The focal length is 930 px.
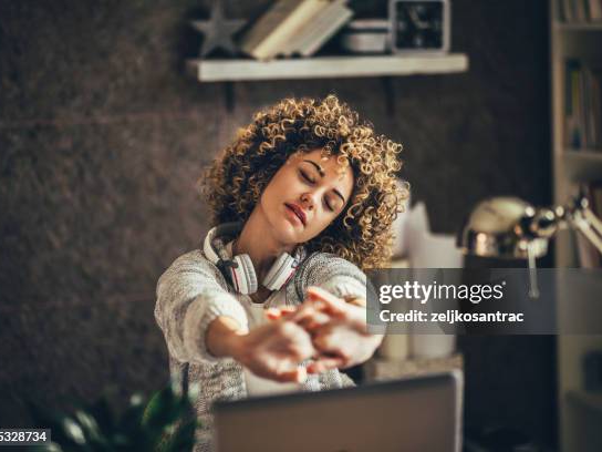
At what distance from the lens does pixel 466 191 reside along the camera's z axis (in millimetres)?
3230

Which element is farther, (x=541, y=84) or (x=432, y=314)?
(x=541, y=84)

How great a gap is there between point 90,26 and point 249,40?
478mm

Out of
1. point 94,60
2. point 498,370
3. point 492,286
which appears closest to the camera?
point 492,286

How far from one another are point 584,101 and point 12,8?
1796 mm

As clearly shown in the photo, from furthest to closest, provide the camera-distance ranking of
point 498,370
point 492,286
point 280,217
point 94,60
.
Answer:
point 498,370, point 94,60, point 492,286, point 280,217

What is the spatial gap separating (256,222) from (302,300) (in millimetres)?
162

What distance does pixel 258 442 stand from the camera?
1101mm

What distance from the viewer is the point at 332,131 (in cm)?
164

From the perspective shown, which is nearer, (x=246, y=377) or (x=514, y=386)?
(x=246, y=377)

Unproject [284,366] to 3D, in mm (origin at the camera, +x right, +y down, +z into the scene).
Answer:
(-21, 185, 1223)

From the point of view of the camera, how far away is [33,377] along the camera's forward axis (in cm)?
288

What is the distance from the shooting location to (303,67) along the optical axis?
278cm

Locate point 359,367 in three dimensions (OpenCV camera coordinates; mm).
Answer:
(195, 473, 3108)

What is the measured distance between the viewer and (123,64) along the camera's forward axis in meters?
2.82

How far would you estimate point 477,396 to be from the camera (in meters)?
3.36

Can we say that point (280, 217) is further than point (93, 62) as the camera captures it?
No

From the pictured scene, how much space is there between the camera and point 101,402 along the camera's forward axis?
4.33 feet

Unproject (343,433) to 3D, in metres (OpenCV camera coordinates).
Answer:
(0.05, 0.26, 1.15)

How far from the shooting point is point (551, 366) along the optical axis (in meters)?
3.42

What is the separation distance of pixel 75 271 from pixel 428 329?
3.69ft

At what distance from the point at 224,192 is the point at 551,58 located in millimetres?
1754

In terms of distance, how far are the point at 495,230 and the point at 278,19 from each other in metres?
1.21
